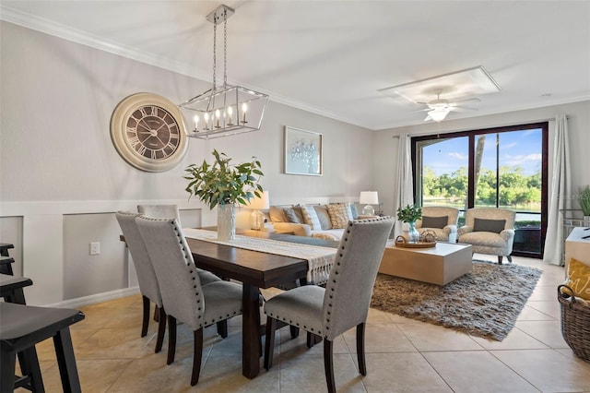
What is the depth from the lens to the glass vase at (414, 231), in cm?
399.6
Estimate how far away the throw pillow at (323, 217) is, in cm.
504.7
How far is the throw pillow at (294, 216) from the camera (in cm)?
448.0
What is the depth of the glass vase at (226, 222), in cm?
245.9
